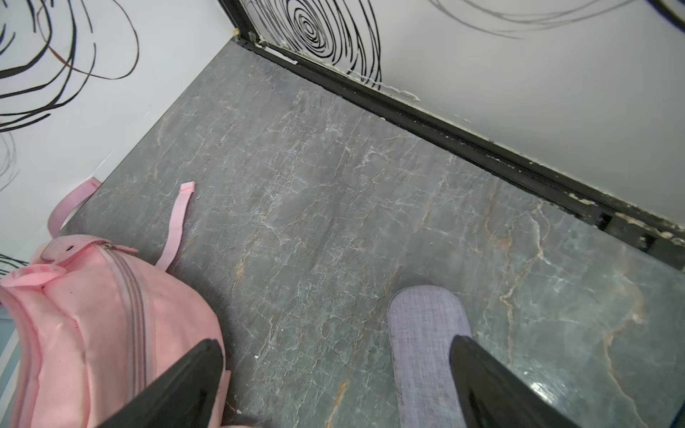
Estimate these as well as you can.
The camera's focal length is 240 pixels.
the spot at (326,317) depth: 24 cm
the spot at (540,373) depth: 18 cm
the spot at (263,251) depth: 29 cm
the spot at (391,290) depth: 23 cm
the spot at (607,224) depth: 21 cm
the spot at (388,38) depth: 29 cm
range to the spot at (307,212): 29 cm
